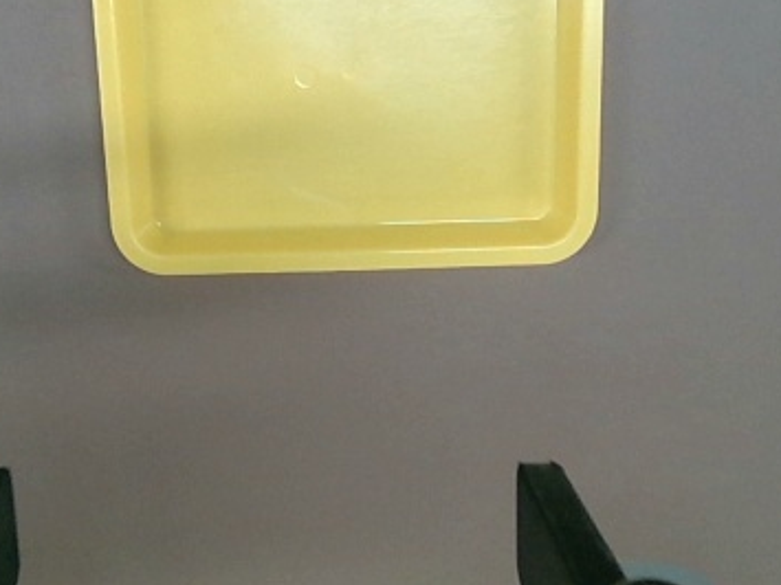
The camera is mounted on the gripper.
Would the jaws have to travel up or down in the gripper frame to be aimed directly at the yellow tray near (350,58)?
up
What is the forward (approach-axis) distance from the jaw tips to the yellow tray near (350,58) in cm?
43.4 centimeters
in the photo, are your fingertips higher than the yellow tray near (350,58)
no
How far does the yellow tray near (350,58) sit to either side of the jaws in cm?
right by 3.3 centimeters
